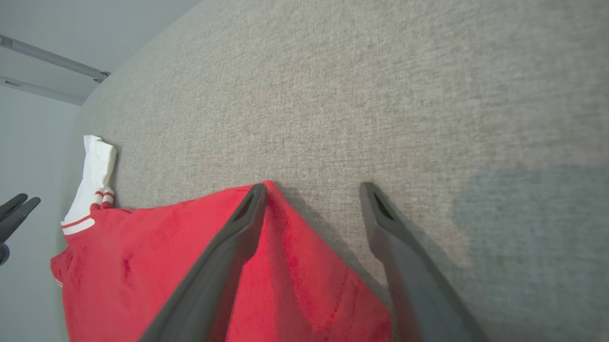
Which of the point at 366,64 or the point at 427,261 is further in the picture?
the point at 366,64

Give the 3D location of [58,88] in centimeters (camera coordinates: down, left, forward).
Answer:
(-28.8, 85.2, 78.1)

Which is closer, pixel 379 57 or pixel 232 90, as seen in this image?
pixel 379 57

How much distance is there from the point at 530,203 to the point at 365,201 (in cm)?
5.0

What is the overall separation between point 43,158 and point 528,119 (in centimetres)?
110.3

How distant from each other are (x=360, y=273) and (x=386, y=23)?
0.358 feet

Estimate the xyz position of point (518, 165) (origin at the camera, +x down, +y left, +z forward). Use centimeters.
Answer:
(-0.2, -6.9, 7.2)

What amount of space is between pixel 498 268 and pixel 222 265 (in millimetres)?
85

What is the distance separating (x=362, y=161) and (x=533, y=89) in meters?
0.06

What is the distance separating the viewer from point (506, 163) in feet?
0.24

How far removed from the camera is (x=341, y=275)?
0.10 metres

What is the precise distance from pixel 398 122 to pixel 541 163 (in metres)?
0.05

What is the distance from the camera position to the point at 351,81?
0.351 feet

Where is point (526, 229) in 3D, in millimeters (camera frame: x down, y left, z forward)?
(18, -69, 69)

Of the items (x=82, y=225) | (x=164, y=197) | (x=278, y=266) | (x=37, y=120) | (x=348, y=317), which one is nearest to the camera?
(x=348, y=317)

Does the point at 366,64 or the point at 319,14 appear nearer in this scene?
the point at 366,64

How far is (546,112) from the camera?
70 millimetres

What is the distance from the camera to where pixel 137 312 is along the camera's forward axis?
6.62 inches

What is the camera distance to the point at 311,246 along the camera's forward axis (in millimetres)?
103

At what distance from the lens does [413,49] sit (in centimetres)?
9.4

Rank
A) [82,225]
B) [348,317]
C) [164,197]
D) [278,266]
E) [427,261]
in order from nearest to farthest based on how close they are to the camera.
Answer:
1. [427,261]
2. [348,317]
3. [278,266]
4. [164,197]
5. [82,225]

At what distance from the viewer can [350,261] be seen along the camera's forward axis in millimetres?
97

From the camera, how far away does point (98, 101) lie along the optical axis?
337 mm
